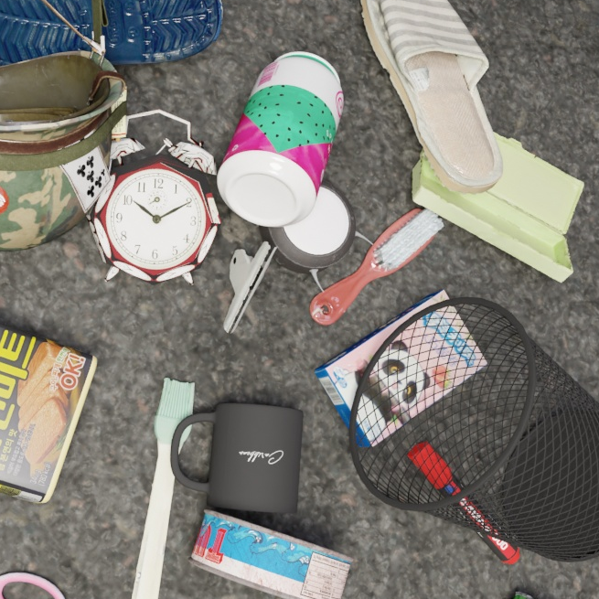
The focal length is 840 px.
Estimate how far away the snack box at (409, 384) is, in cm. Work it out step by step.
Endpoints: (338, 412), (466, 327)
True size: about 14.9 cm
Apparent size = sqrt((466 - 338)^2 + (412 - 327)^2) = 154 px
Distance = focal length * true size / apparent size = 840 * 14.9 / 154 = 81.3 cm
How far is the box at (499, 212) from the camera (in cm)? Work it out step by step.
Endpoints: (412, 176), (572, 264)
True size: about 19.1 cm
Apparent size = sqrt((572 - 412)^2 + (264 - 176)^2) = 183 px
Distance = focal length * true size / apparent size = 840 * 19.1 / 183 = 87.7 cm
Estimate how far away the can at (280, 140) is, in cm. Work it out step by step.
Endpoints: (320, 56), (251, 223)
True size: about 16.5 cm
Apparent size = sqrt((320 - 251)^2 + (223 - 56)^2) = 181 px
Distance = focal length * true size / apparent size = 840 * 16.5 / 181 = 76.6 cm
